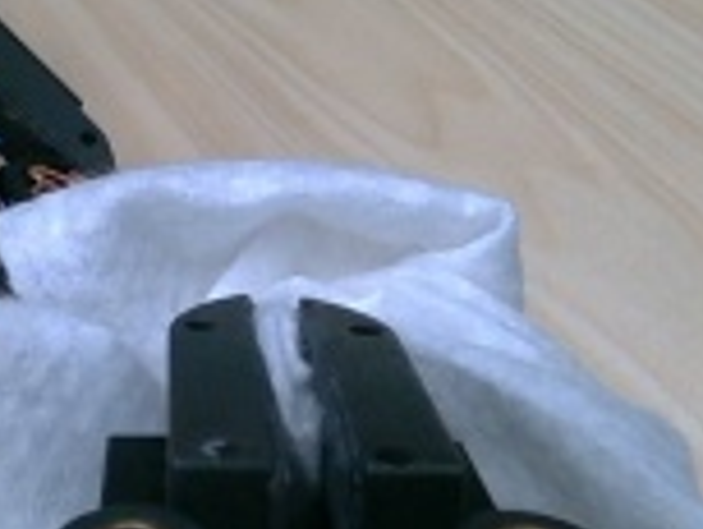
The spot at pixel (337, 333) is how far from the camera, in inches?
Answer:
Depth: 3.7 inches.
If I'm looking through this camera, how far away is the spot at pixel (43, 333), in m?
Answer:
About 0.087 meters.
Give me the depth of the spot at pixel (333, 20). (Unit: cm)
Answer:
The spot at pixel (333, 20) sits about 29.0 centimeters away.
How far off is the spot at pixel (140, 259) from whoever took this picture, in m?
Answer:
It's roughly 0.098 meters from the lens.
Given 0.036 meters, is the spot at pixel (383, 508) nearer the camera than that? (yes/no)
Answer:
No
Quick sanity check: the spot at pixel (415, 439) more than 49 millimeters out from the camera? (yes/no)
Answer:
Yes
